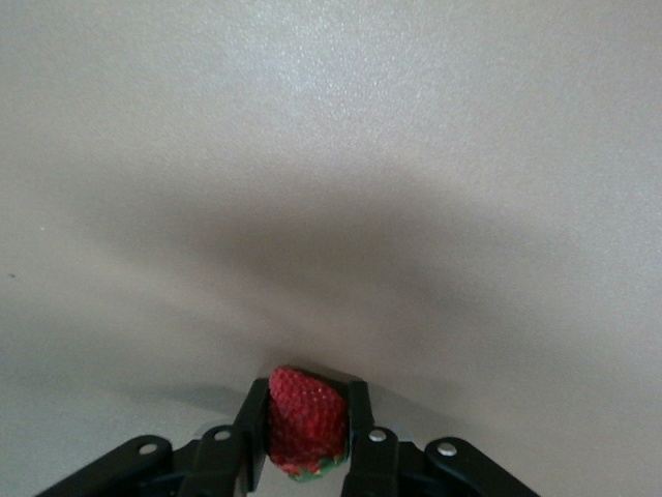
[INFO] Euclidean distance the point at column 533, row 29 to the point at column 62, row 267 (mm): 175
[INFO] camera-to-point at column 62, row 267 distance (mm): 141
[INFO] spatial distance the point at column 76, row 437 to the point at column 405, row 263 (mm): 149
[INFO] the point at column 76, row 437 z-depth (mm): 160
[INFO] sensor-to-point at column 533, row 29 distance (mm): 121
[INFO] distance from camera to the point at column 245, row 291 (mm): 144
